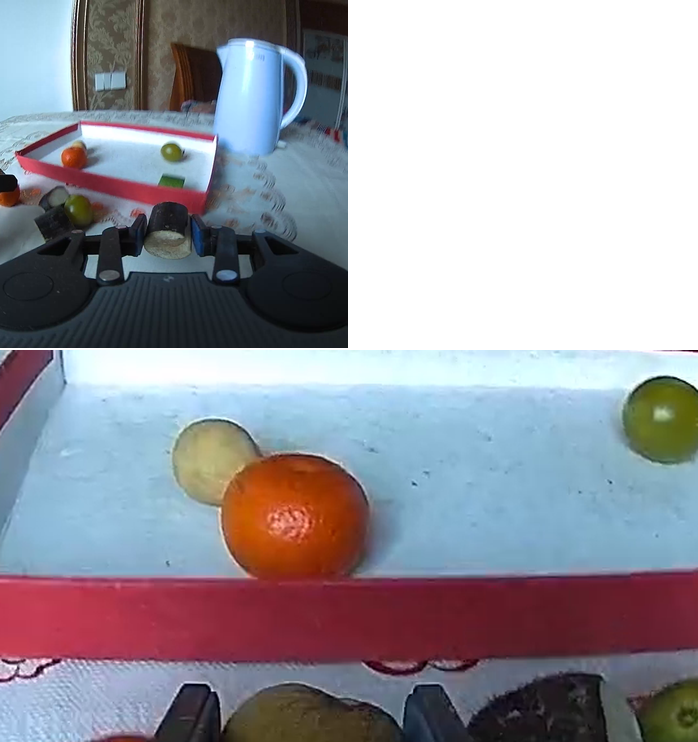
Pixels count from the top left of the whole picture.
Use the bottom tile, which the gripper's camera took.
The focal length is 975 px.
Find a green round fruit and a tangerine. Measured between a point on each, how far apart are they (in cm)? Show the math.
Green round fruit: pixel (667, 422), depth ~ 35.3 cm
Tangerine: pixel (295, 514), depth ~ 27.7 cm
Difference across the image ~ 14.4 cm
Depth difference = 35.3 - 27.7 = 7.6 cm
Total distance = sqrt(difference across the image**2 + depth difference**2) = sqrt(14.4**2 + 7.6**2) = 16.3 cm
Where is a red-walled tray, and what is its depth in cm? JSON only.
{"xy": [451, 613], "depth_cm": 25.0}
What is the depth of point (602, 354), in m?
0.422
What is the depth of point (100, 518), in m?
0.321
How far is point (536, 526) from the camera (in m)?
0.325
